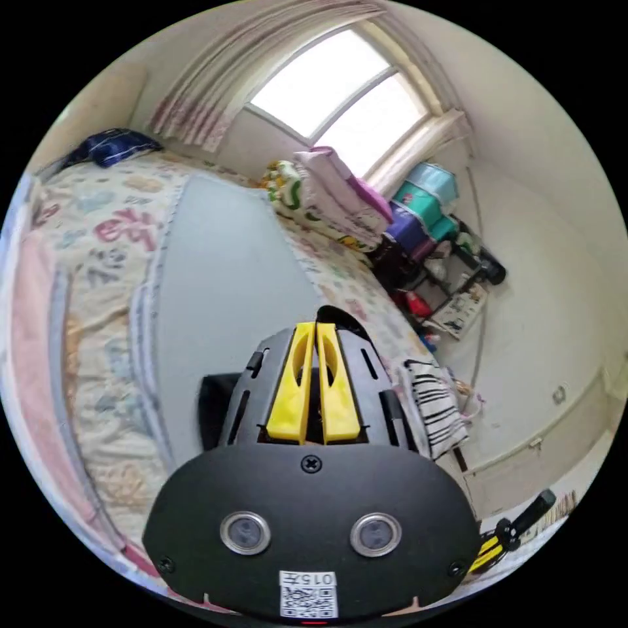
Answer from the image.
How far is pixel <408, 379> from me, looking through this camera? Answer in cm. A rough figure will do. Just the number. 67
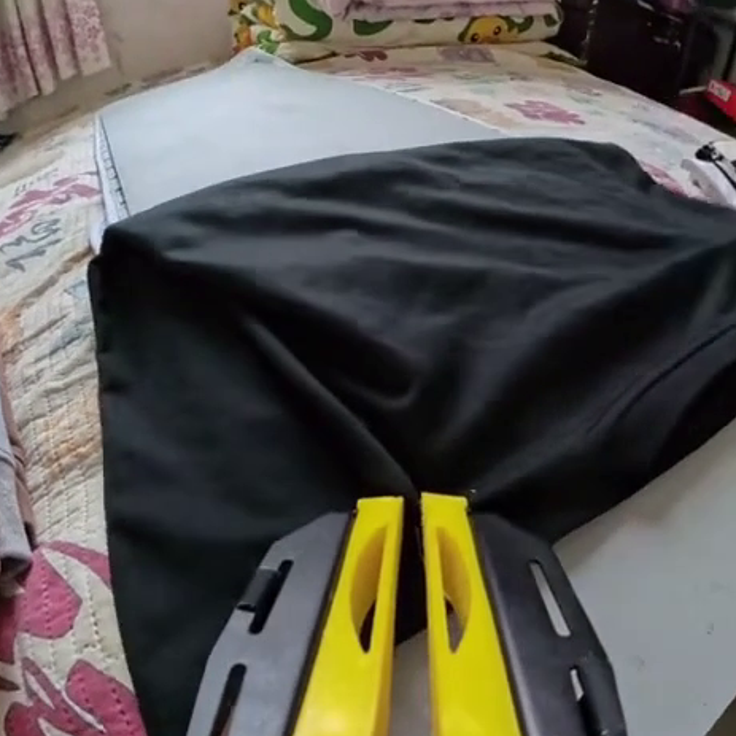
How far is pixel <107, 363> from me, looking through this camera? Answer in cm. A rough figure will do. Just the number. 32
